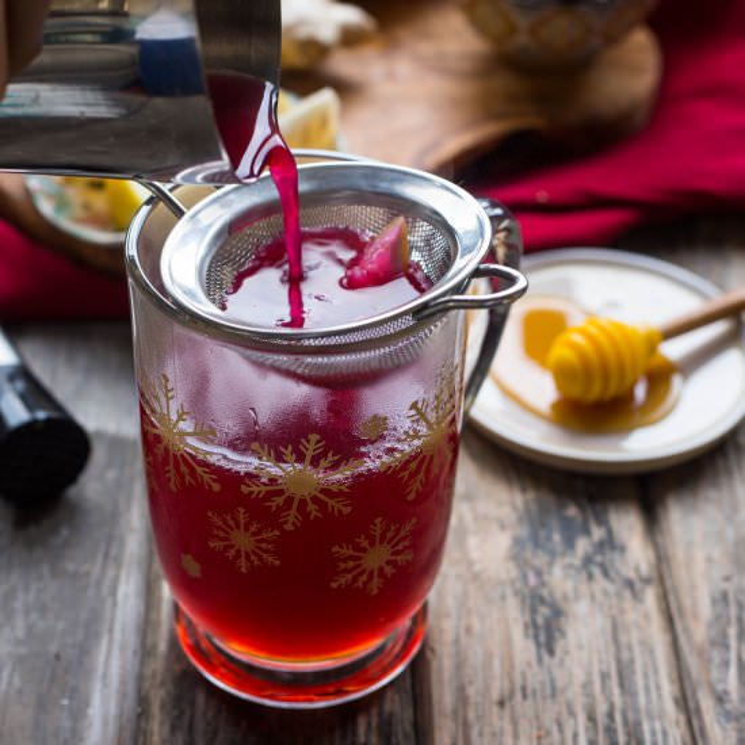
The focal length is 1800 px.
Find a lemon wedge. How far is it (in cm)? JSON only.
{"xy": [310, 119], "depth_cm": 65.0}
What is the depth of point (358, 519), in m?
0.444
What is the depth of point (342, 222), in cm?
46.9
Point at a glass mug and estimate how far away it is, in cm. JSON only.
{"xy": [306, 431], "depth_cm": 42.9}
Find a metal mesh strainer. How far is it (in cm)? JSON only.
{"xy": [336, 205], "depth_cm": 46.6}
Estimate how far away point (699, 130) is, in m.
0.726
